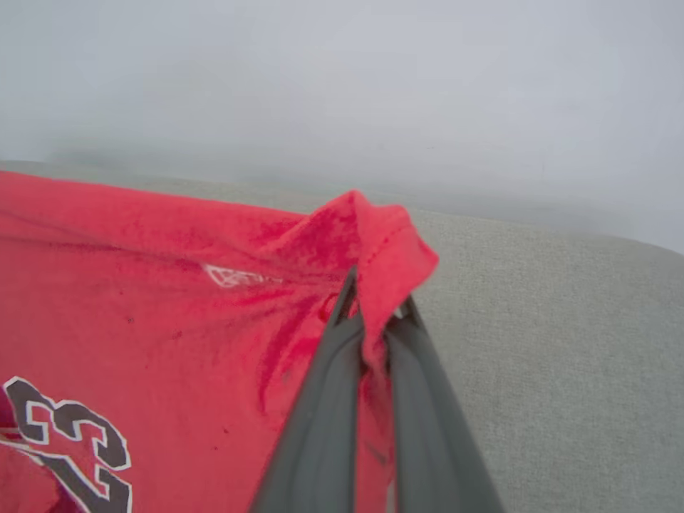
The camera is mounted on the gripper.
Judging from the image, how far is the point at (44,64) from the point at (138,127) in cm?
14.9
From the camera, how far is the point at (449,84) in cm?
41.2
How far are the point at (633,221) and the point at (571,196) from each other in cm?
11.6
